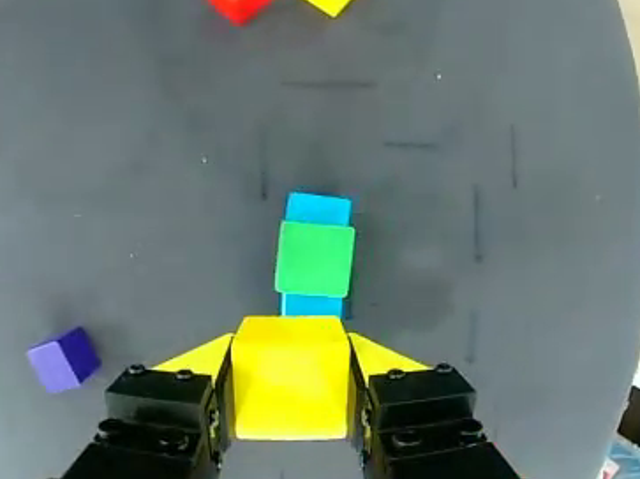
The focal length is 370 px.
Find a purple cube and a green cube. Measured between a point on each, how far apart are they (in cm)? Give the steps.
Purple cube: pixel (64, 361), depth ≈ 16.5 cm
Green cube: pixel (314, 252), depth ≈ 14.8 cm
Offset in the image plane ≈ 15.6 cm
Depth offset = 16.5 - 14.8 = 1.7 cm
Total distance = √(offset in the image plane² + depth offset²) = √(15.6² + 1.7²) = 15.7 cm
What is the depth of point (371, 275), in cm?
20.7
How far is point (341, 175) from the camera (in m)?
0.21
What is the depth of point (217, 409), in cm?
7.2
